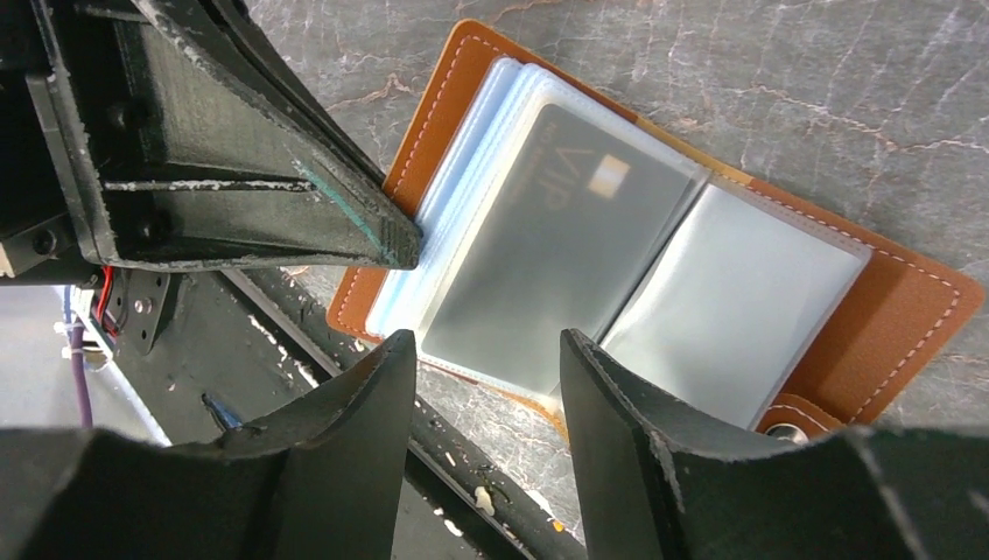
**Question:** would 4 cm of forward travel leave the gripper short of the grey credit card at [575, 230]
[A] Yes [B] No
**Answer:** [B]

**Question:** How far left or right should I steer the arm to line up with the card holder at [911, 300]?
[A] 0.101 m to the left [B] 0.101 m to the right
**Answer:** [B]

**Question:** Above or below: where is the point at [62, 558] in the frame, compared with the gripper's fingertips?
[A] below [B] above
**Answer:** [A]

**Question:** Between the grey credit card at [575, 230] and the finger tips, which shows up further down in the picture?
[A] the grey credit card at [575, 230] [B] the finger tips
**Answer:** [B]

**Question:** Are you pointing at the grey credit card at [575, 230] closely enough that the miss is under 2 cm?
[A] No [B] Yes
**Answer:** [A]

